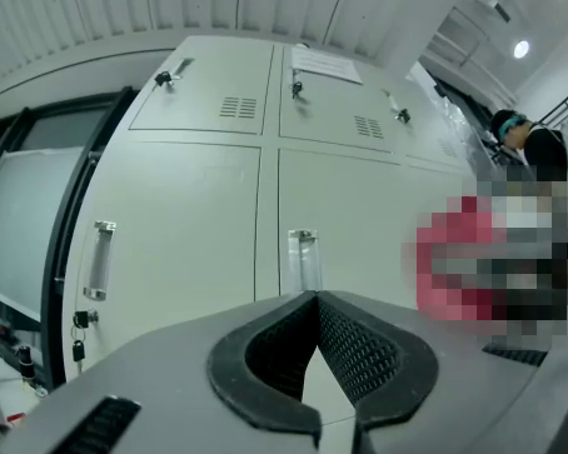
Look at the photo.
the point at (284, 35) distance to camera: 1.06 m
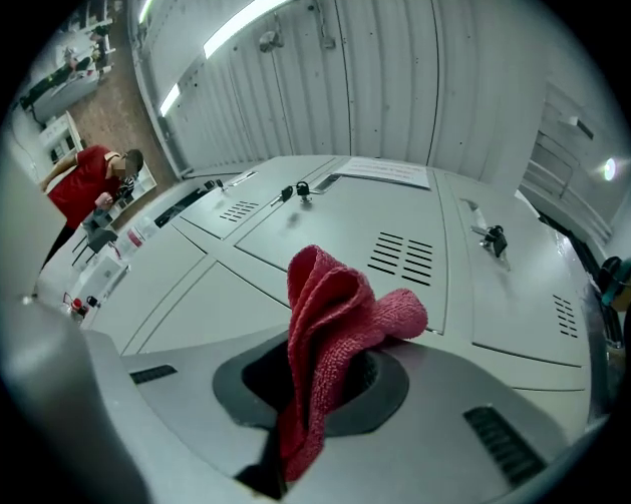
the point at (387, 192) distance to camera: 0.25 m
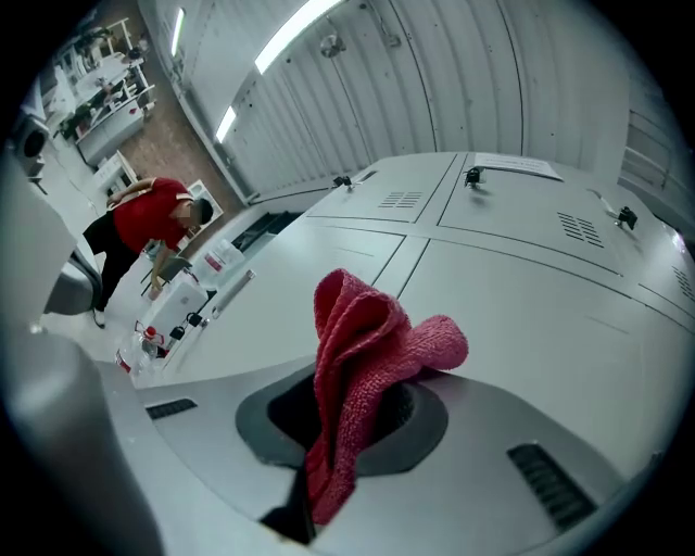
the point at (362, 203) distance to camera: 0.32 m
